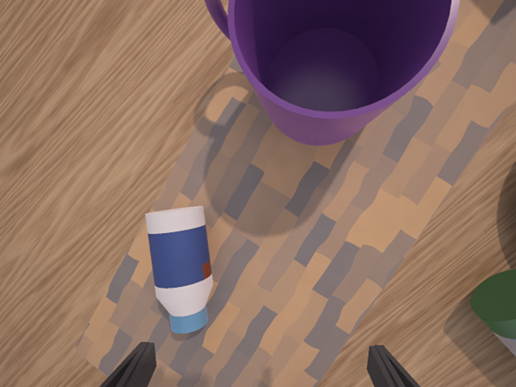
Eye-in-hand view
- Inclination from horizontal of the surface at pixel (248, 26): 89 degrees
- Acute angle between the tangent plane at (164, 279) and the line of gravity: 79 degrees
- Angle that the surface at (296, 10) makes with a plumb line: 1 degree
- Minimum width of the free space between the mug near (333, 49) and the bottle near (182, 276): 9 centimetres
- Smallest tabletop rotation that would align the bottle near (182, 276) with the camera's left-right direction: 83 degrees
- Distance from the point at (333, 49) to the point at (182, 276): 21 centimetres
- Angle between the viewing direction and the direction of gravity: 9 degrees
